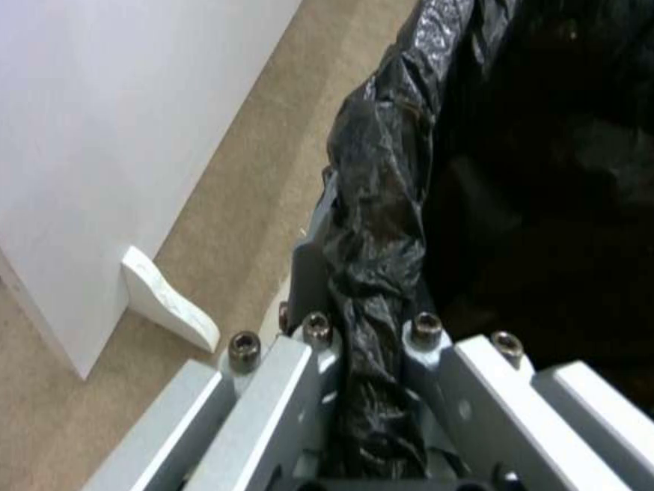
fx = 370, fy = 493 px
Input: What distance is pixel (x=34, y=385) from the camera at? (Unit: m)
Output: 0.474 m
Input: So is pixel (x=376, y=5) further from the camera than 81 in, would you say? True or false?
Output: false
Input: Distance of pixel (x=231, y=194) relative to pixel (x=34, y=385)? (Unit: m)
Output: 0.364 m
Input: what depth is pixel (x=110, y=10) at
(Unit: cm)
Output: 30.8 cm
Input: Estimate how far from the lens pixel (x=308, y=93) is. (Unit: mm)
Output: 855 mm
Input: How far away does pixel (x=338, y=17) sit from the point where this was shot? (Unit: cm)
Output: 102.3 cm
